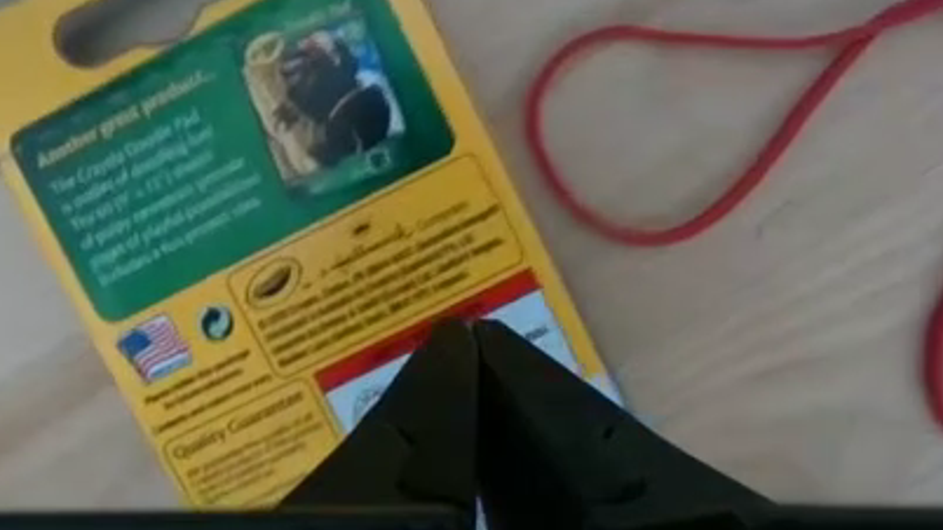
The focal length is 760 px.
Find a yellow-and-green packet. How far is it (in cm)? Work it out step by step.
Location: (277, 228)
Opposite edges: (89, 327), (475, 109)
Span in the image = √((475 - 89)² + (327 - 109)²) = 443 px
Real span ≈ 6.7 cm
Distance from the camera = focal length × real span / span in the image = 760 × 6.7 / 443 = 11.5 cm
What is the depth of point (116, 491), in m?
0.133
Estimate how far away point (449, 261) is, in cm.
11.3
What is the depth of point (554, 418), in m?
0.073
